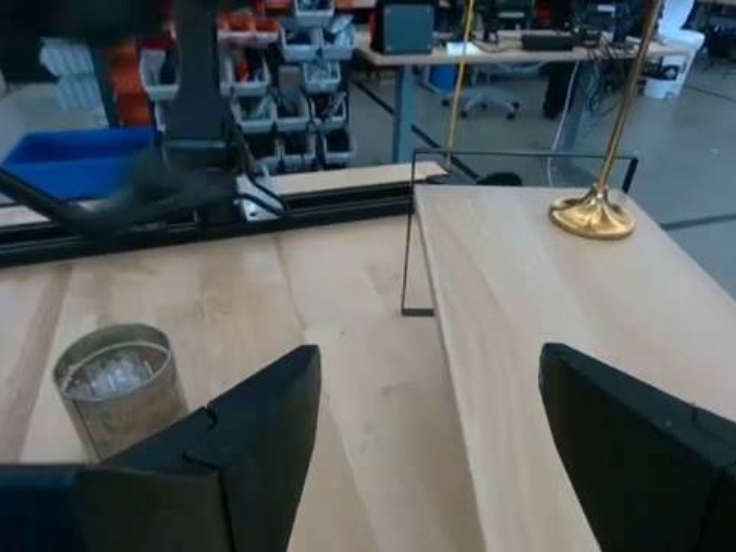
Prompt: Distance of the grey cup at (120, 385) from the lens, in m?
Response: Approximately 0.332 m.

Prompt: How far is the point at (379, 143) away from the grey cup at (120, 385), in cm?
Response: My estimate is 299.8 cm.

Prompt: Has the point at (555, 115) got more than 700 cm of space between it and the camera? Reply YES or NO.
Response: NO

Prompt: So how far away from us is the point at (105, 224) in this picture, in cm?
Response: Approximately 60.4 cm.

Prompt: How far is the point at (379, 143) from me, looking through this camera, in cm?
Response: 317.5 cm from the camera.

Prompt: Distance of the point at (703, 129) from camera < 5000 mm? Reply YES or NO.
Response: YES

